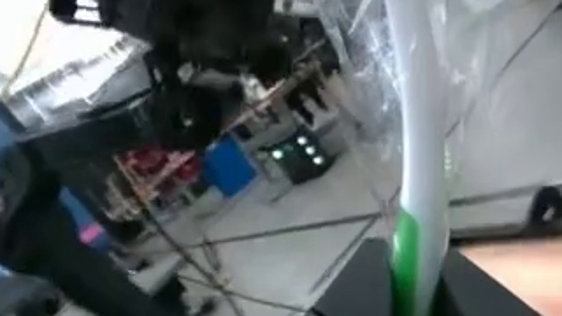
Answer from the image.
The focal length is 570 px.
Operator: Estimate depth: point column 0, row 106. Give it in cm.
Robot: 92.9 cm
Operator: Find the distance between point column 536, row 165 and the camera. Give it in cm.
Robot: 271.4 cm
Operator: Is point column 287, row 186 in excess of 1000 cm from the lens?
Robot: Nope
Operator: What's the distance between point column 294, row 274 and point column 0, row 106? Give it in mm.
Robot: 2889 mm
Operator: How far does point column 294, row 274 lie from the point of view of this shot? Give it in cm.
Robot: 364.9 cm
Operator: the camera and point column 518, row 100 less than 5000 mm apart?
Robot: Yep
